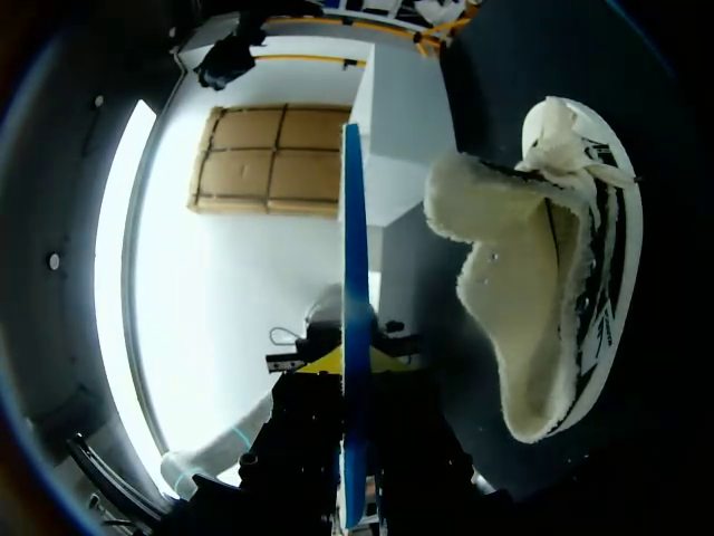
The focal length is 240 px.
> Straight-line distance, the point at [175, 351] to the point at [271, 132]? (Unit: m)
Around 1.7 m.
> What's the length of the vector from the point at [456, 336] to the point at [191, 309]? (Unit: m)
Looks like 1.6 m.
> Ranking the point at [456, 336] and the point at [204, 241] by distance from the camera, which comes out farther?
The point at [204, 241] is more distant.
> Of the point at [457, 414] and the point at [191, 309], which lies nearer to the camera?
the point at [457, 414]
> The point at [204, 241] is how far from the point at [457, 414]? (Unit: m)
approx 1.6 m
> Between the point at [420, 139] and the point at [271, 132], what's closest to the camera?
The nearer one is the point at [420, 139].
